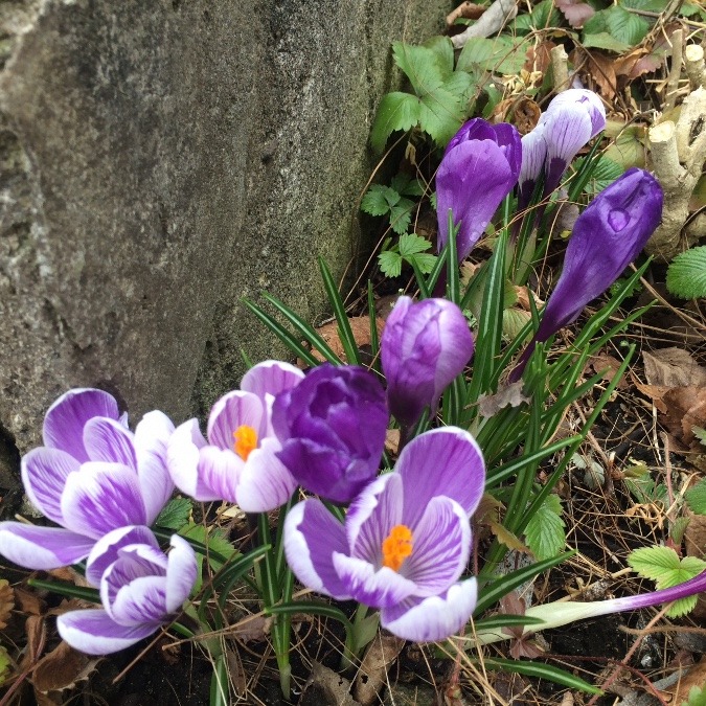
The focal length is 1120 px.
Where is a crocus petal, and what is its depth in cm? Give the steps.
Position in the image: (471, 190)
Endpoints: (459, 260), (485, 140)
Size in the image = sqrt((485 - 459)^2 + (260 - 140)^2) = 123 px
True size: about 4.5 cm
Depth = focal length * true size / size in the image = 1120 * 4.5 / 123 = 41.0 cm
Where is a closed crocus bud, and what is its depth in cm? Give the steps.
Position in the image: (600, 249)
Endpoints: (513, 379), (651, 176)
Size in the image = sqrt((651 - 513)^2 + (379 - 176)^2) = 245 px
True size: about 8.3 cm
Depth = focal length * true size / size in the image = 1120 * 8.3 / 245 = 37.9 cm
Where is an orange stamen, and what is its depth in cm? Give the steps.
Position in the image: (396, 546)
Endpoints: (390, 568), (404, 525)
Size in the image = sqrt((404 - 390)^2 + (568 - 525)^2) = 45 px
True size: about 1.3 cm
Depth = focal length * true size / size in the image = 1120 * 1.3 / 45 = 32.4 cm
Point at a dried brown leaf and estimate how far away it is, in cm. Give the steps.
Position in the image: (357, 332)
Endpoints: (312, 349), (383, 322)
Size in the image = sqrt((383 - 312)^2 + (349 - 322)^2) = 76 px
True size: about 3.6 cm
Depth = focal length * true size / size in the image = 1120 * 3.6 / 76 = 53.1 cm
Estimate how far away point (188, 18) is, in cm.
35.9
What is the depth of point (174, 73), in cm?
35.6
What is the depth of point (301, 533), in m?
0.304
